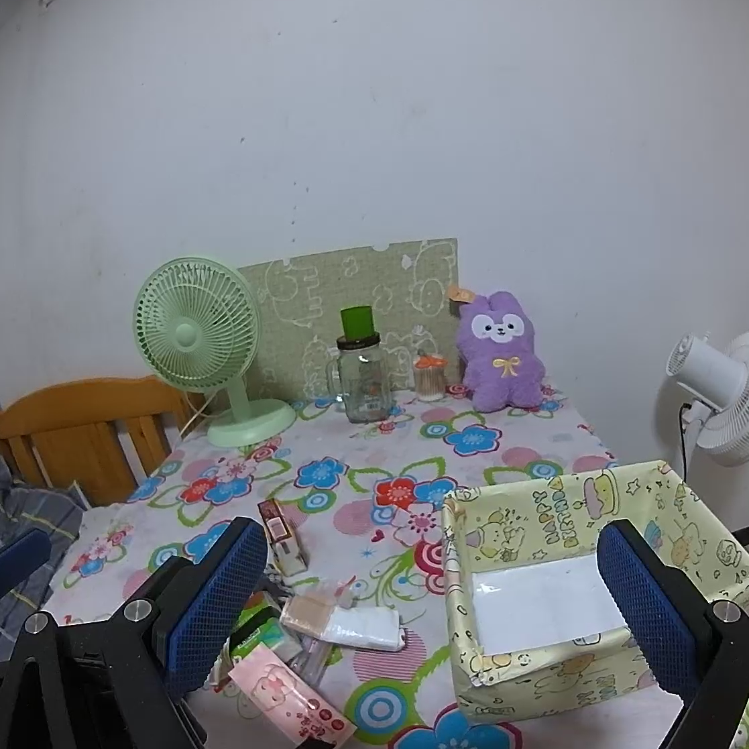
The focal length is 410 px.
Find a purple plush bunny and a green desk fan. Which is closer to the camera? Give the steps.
Purple plush bunny: pixel (495, 336), depth ≈ 66.8 cm
Green desk fan: pixel (194, 311), depth ≈ 50.6 cm
Depths: 50.6 < 66.8
Closer: green desk fan
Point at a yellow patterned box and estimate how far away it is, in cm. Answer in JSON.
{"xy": [529, 523], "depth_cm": 31.5}
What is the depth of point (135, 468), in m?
0.836
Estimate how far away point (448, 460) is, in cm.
54.1
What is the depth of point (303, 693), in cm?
21.8
